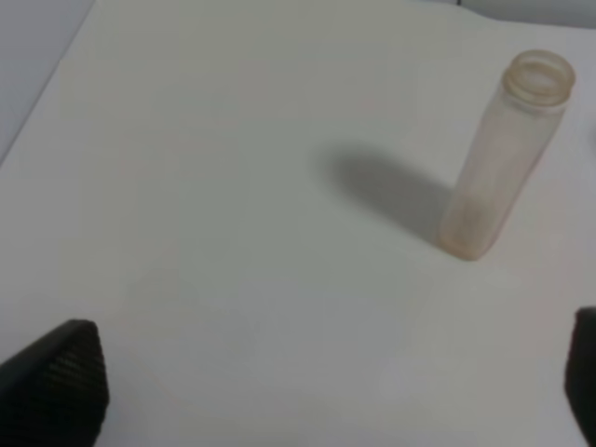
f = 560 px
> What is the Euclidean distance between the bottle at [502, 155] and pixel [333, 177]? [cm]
13.6 cm
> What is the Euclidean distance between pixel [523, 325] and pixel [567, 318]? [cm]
2.9 cm
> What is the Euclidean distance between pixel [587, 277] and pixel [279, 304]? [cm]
19.9 cm
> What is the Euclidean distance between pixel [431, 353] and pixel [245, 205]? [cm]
16.2 cm
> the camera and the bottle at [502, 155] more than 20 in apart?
no
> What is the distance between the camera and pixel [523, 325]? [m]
0.343 m
